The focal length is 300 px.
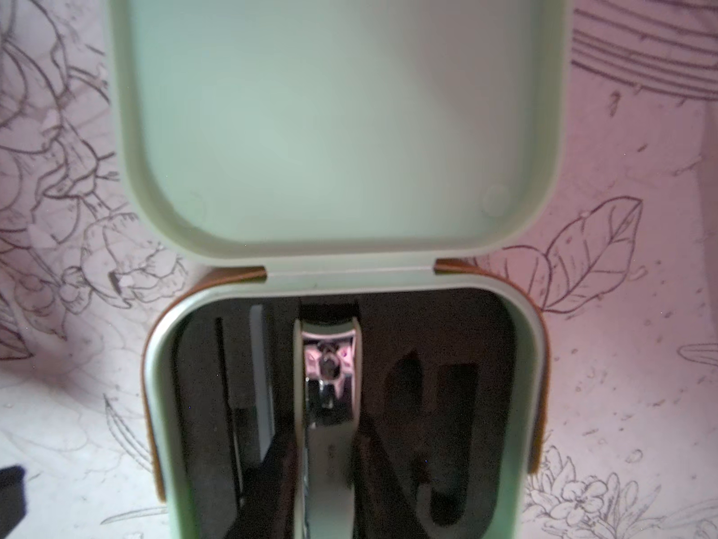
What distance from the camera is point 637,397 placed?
0.126 m

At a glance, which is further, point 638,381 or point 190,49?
point 638,381

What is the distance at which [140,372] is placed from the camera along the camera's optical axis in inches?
3.56

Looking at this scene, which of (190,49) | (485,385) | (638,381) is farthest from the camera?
(638,381)

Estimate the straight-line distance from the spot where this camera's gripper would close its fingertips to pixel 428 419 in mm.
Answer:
33

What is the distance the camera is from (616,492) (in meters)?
0.137

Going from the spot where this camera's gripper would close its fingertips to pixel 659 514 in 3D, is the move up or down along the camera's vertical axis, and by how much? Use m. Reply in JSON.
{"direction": "down", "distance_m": 0.046}

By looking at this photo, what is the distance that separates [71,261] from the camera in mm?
80

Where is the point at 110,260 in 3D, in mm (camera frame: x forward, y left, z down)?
(82, 74, -2)

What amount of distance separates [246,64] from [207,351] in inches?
2.82

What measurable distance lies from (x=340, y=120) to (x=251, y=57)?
0.027m

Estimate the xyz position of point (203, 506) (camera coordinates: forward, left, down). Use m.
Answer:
(0.089, 0.048, 0.068)

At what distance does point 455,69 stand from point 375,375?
0.274ft

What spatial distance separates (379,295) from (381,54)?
0.195 feet

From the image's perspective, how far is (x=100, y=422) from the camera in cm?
9.2

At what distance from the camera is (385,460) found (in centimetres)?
7.8

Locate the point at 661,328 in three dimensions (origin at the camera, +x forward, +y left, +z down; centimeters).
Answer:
(12.1, -10.6, 1.9)

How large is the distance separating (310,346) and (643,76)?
4.75 inches

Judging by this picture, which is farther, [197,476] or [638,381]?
[638,381]

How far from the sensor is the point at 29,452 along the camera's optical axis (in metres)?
0.089

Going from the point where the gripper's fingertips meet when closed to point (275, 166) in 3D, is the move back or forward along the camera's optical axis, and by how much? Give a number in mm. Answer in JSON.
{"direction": "back", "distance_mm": 17}

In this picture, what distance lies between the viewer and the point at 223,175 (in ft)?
0.254

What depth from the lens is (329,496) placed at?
8.3 centimetres

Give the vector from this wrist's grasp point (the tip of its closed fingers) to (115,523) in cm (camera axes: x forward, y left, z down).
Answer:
(0.5, 7.7, 3.6)

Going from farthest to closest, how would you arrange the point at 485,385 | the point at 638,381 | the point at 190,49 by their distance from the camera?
1. the point at 638,381
2. the point at 485,385
3. the point at 190,49

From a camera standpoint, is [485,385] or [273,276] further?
[485,385]

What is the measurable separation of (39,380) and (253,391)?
0.071 metres
